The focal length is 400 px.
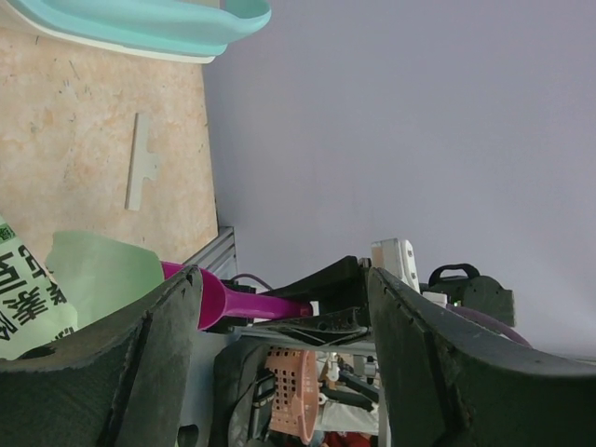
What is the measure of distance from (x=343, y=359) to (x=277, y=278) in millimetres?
525

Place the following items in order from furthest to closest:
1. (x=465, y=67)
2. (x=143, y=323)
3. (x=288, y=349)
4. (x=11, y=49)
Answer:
1. (x=288, y=349)
2. (x=465, y=67)
3. (x=11, y=49)
4. (x=143, y=323)

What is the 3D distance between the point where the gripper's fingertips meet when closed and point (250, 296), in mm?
257

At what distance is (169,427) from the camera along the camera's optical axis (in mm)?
108

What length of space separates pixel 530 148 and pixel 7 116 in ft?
2.804

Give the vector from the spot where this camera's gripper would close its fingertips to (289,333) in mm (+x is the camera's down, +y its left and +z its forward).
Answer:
(98, 5, 277)

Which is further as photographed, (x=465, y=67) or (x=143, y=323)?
(x=465, y=67)

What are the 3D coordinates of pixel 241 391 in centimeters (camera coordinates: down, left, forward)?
(36.7, 12.4, 87.2)

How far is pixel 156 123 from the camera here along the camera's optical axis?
0.659m

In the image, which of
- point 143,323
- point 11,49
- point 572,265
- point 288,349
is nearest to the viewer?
point 143,323

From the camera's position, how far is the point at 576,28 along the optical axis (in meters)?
0.730

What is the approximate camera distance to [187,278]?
0.417 feet

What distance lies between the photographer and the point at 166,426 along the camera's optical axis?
10.5cm

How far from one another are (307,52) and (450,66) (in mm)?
284

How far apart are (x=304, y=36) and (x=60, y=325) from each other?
29.15 inches

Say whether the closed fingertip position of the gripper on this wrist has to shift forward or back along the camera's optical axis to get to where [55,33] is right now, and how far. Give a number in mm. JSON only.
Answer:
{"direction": "forward", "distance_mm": 188}

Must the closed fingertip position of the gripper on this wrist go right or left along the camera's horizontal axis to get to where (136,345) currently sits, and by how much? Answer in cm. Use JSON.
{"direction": "left", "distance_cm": 2.9}

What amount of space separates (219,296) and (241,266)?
2.129ft

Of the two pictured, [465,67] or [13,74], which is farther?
[465,67]

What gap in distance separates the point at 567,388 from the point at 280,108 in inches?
34.56

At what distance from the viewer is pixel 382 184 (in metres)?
0.882

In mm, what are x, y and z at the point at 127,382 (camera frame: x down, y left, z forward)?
(31, 34, 78)

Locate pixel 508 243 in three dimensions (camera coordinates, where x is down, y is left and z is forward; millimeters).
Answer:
(42, -446, 863)

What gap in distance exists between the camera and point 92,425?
0.211ft

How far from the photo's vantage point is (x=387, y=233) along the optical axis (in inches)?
35.87

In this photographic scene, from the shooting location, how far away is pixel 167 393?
0.104 m

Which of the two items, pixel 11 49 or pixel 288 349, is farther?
pixel 288 349
